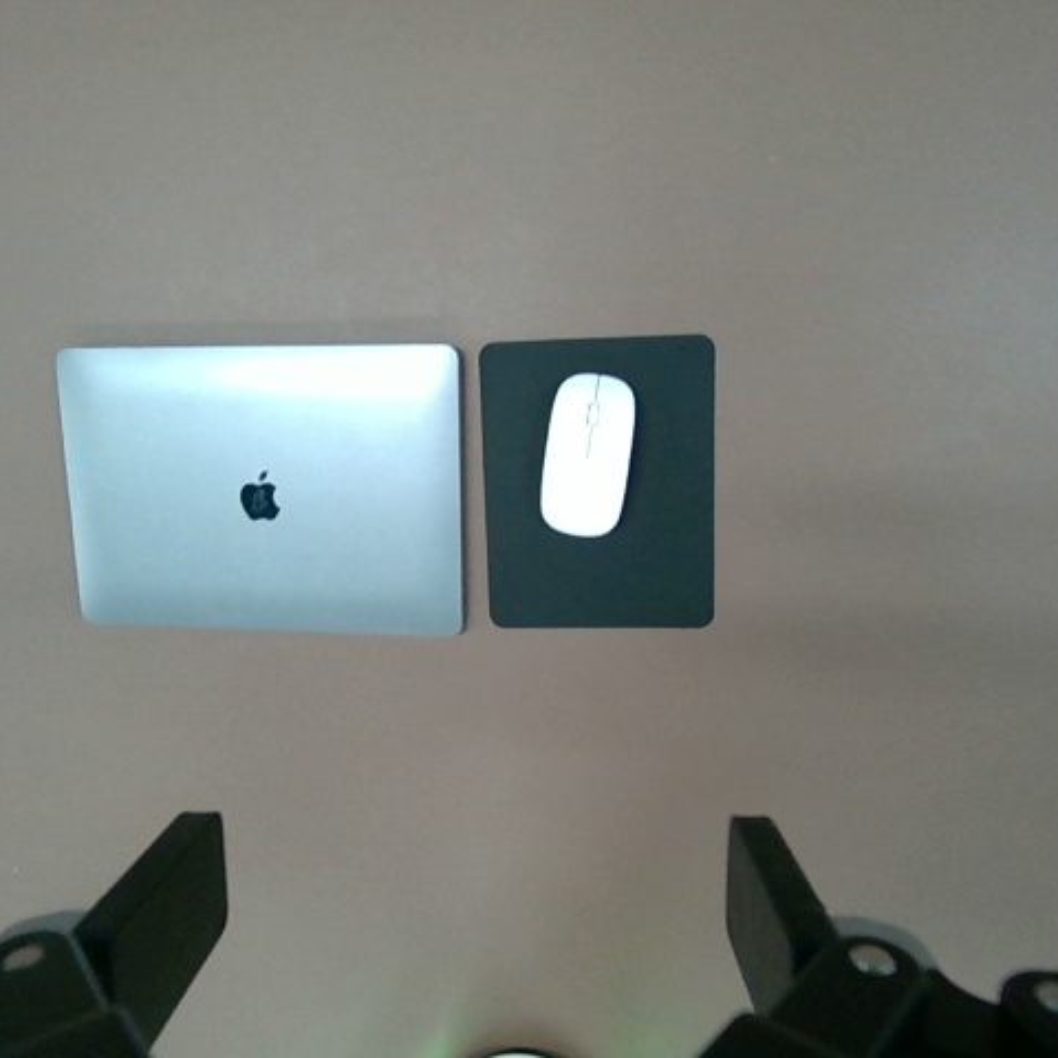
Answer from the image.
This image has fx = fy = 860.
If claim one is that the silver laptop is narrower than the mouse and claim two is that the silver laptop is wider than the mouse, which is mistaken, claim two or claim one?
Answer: Claim one.
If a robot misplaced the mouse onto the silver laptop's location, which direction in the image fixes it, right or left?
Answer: Right.
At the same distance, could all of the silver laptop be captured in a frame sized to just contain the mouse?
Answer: No.
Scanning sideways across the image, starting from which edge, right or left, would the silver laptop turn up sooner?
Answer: Left.
